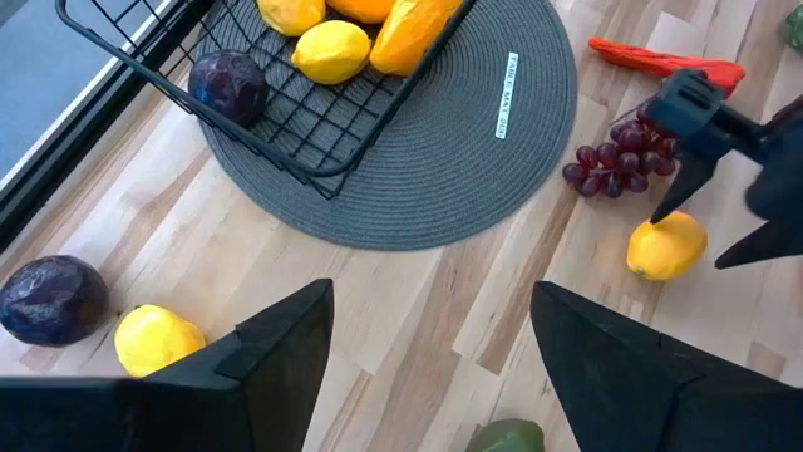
After giving the photo a quarter turn to the right, is the gripper below or above the yellow lemon at (157, 338)?
Answer: below
Which side of the image has the yellow lemon at (157, 338) in it, right or left?
Answer: left
Would the plum at (227, 77) have to move leftward in the picture to reach its centre?
Answer: no
